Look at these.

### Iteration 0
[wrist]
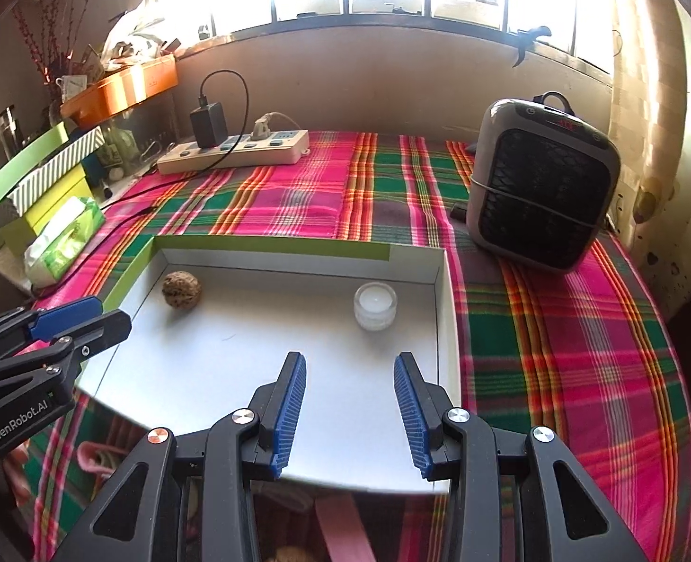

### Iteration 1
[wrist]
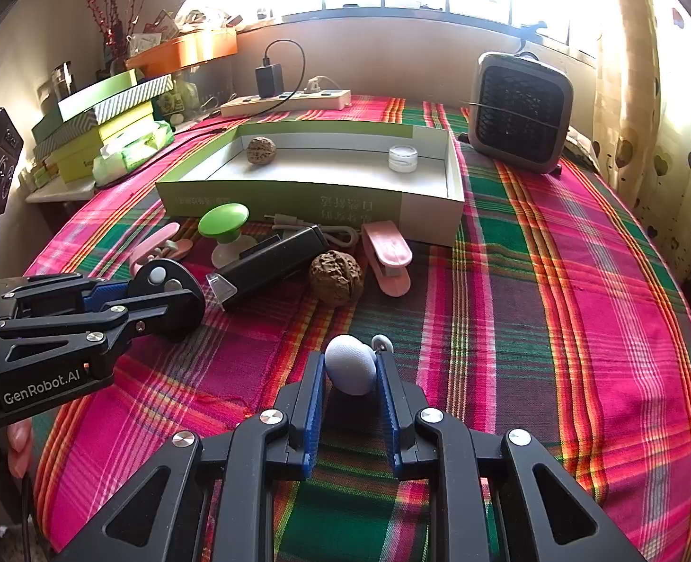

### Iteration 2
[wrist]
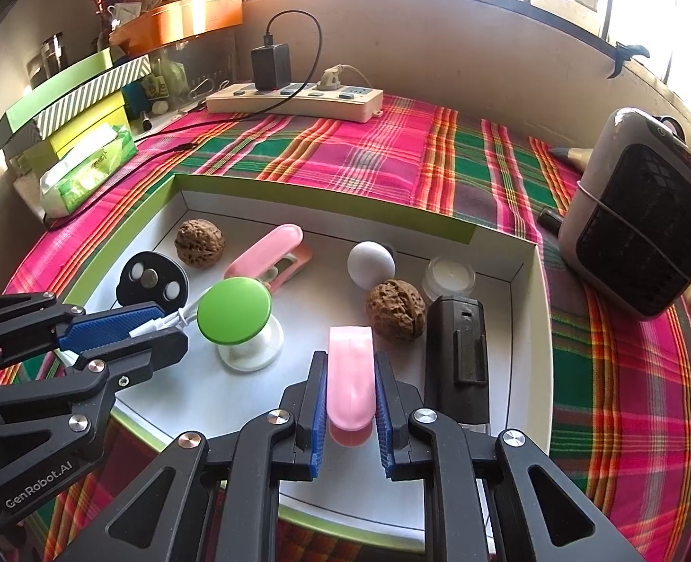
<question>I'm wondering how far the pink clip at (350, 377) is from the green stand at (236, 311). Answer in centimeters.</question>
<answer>5.2 cm.</answer>
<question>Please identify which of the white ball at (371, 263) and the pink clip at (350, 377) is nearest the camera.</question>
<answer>The pink clip.</answer>
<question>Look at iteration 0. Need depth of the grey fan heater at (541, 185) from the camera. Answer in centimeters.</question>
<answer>16.6 cm.</answer>
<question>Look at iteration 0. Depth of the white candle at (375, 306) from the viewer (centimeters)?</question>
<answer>17.6 cm.</answer>
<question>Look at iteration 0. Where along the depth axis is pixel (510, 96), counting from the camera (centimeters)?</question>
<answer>37.7 cm.</answer>
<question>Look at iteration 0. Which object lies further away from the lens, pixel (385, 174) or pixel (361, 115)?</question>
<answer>Pixel (361, 115).</answer>
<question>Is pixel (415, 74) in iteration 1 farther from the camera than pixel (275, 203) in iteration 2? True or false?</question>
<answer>True.</answer>
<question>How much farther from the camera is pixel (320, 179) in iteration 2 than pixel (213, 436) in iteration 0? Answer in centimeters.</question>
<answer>15.7 cm.</answer>
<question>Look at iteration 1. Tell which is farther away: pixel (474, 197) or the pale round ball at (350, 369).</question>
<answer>Pixel (474, 197).</answer>
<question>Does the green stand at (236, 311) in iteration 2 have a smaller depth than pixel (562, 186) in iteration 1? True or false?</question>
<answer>True.</answer>
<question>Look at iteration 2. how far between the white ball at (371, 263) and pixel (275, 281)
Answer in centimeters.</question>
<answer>5.2 cm.</answer>
